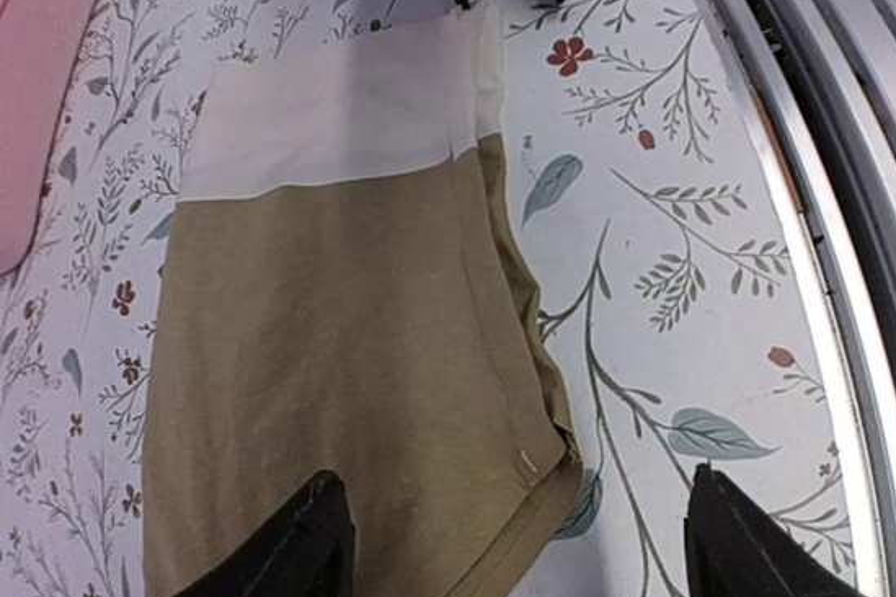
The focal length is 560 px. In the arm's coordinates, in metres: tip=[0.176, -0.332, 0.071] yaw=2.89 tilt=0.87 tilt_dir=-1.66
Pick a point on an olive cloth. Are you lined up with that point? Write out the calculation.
Olive cloth: pixel (346, 330)
Going straight down, the gripper lands at: (560, 480)
Gap right in the image ≈ -0.075 m
Gap up in the image ≈ 0.049 m
Image right, in the arm's axes = (cos(yaw), sin(yaw)) = (cos(2.89), sin(2.89)) = (-0.969, 0.249)
Image up, in the arm's axes = (-sin(yaw), cos(yaw)) = (-0.249, -0.969)
Move = gap right × image right + gap up × image up = -0.075 × (-0.969, 0.249) + 0.049 × (-0.249, -0.969) = (0.060, -0.066) m
Goal = tip + move = (0.176, -0.332) + (0.060, -0.066) = (0.236, -0.398) m
Distance to move = √(0.060² + (-0.066)²) = 0.089 m
Lined up (within 0.02 m)? 0.089 ≥ 0.02, so no
